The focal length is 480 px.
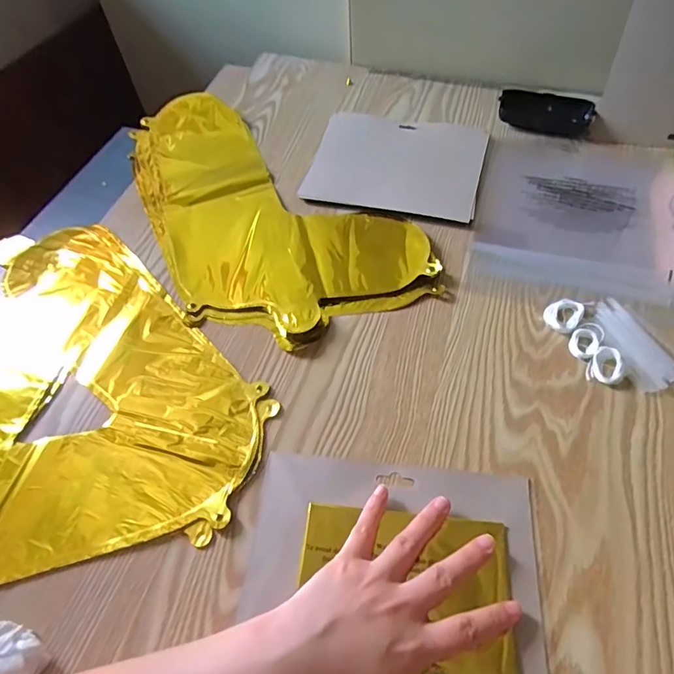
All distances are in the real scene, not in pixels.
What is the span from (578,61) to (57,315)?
2.448 feet

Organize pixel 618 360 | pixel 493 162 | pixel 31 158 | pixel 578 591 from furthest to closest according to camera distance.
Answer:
pixel 31 158
pixel 493 162
pixel 618 360
pixel 578 591

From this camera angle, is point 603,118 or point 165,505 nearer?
point 165,505

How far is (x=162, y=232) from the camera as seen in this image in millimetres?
548

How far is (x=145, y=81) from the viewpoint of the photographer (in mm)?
1014

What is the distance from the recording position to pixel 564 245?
1.651ft

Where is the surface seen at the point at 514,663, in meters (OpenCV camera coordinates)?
(0.107, 0.197, 0.291)

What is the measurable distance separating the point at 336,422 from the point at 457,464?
0.328 ft

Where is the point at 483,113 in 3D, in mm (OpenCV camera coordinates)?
(197, -300, 649)

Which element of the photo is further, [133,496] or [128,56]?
[128,56]

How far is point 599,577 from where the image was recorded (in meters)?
0.319

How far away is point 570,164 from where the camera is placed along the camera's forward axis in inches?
22.79

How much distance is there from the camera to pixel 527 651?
0.296 m

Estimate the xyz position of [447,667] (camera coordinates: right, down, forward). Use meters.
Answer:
(0.066, 0.198, 0.289)

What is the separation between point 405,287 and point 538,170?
24.9cm

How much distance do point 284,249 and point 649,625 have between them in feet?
1.397

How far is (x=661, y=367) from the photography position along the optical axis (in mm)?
400

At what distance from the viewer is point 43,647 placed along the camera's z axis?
12.10 inches

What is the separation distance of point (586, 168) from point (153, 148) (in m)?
0.541

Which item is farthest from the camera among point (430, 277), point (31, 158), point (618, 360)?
point (31, 158)

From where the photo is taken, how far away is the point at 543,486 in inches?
13.97

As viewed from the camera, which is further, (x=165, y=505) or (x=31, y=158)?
(x=31, y=158)

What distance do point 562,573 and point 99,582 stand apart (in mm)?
315
